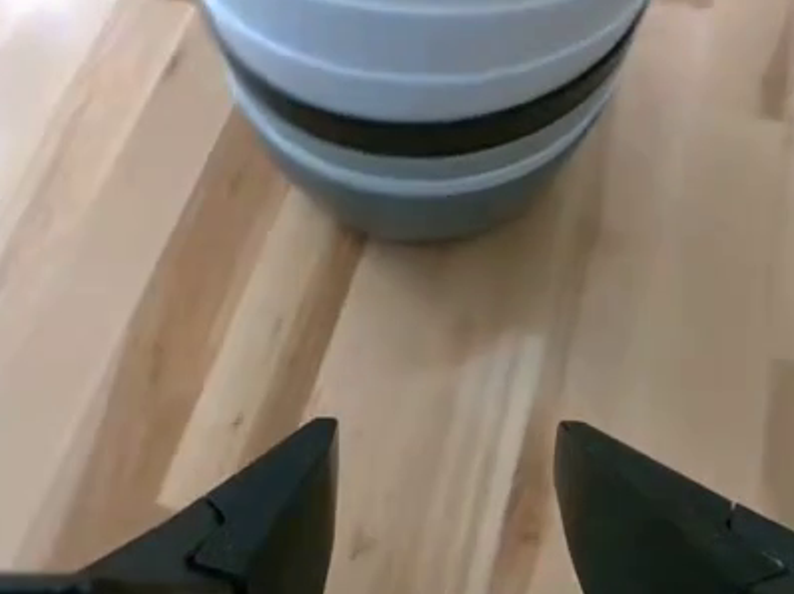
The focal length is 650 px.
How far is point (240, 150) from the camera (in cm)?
30.4
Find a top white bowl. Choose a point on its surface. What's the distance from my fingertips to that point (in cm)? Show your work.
Where the fingertips would meet: pixel (459, 453), depth: about 11.0 cm
Top white bowl: pixel (388, 46), depth: about 16.8 cm
Ahead = object depth - fingertip depth = 16.8 - 11.0 = 5.8 cm
Right of the fingertips: about -1.3 cm
Down from the fingertips: about -9.6 cm
Distance = sqrt(ahead^2 + right^2 + down^2) = sqrt(5.8^2 + (-1.3)^2 + (-9.6)^2) = 11.3 cm
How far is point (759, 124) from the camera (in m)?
0.308
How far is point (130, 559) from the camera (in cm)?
6.2
